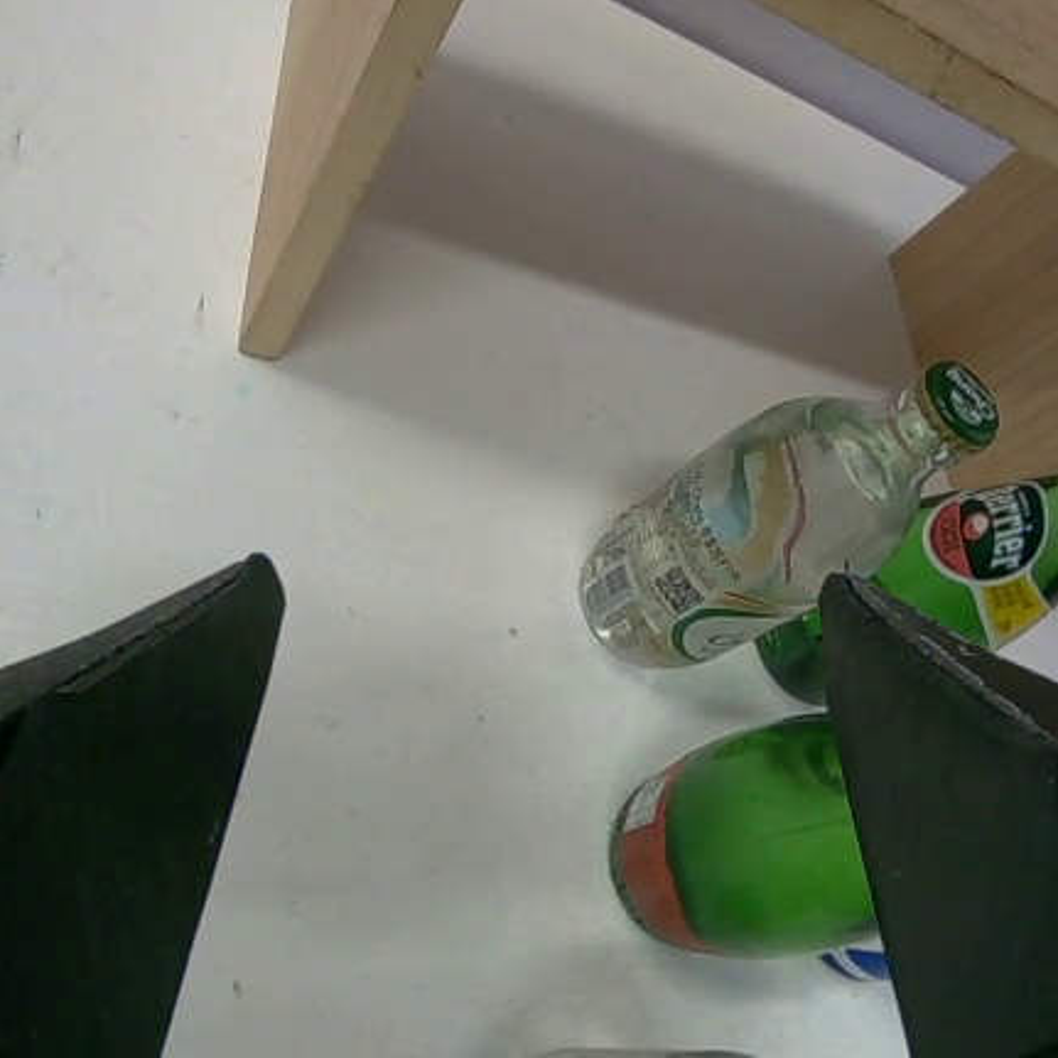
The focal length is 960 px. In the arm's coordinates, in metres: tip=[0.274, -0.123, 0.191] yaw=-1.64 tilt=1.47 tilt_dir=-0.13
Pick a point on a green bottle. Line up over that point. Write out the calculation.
Green bottle: pixel (737, 848)
Going straight down, the gripper lands at: (241, 820)
Gap right in the picture ≈ 0.123 m
Gap up in the picture ≈ -0.006 m
Picture right, in the arm's axes = (cos(yaw), sin(yaw)) = (cos(-1.64), sin(-1.64)) = (-0.069, -0.998)
Picture up, in the arm's axes = (-sin(yaw), cos(yaw)) = (0.998, -0.069)
Move = gap right × picture right + gap up × picture up = 0.123 × (-0.069, -0.998) + (-0.006) × (0.998, -0.069) = (-0.014, -0.122) m
Target = tip + move = (0.274, -0.123) + (-0.014, -0.122) = (0.260, -0.245) m
Length of the move = √((-0.014)² + (-0.122)²) = 0.123 m
Lined up before the move (within 0.02 m)? 0.123 ≥ 0.02, so no
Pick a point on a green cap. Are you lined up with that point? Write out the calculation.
Green cap: pixel (956, 401)
Going straight down, the gripper lands at: (241, 820)
Gap right in the picture ≈ 0.128 m
Gap up in the picture ≈ 0.093 m
Picture right, in the arm's axes = (cos(yaw), sin(yaw)) = (cos(-1.64), sin(-1.64)) = (-0.069, -0.998)
Picture up, in the arm's axes = (-sin(yaw), cos(yaw)) = (0.998, -0.069)
Move = gap right × picture right + gap up × picture up = 0.128 × (-0.069, -0.998) + 0.093 × (0.998, -0.069) = (0.084, -0.134) m
Target = tip + move = (0.274, -0.123) + (0.084, -0.134) = (0.358, -0.257) m
Length of the move = √(0.084² + (-0.134)²) = 0.158 m
Lined up (within 0.02 m)? 0.158 ≥ 0.02, so no
